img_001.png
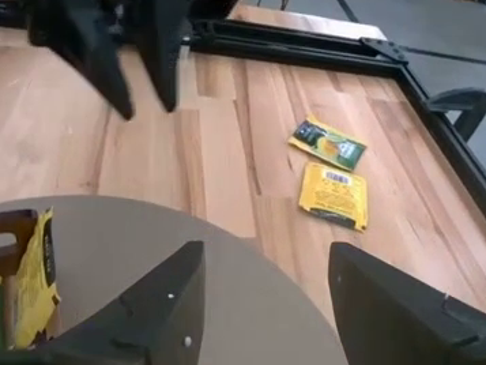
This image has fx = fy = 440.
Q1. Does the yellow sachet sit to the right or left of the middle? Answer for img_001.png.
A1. Right

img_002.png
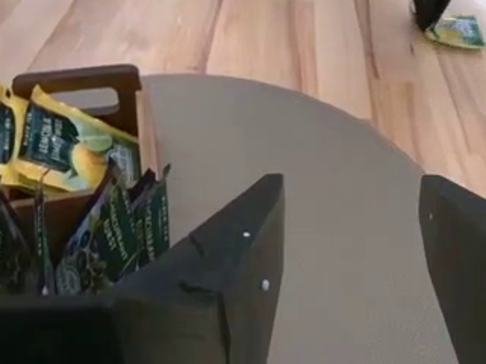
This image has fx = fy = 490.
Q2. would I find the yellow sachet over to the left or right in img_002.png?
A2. Left

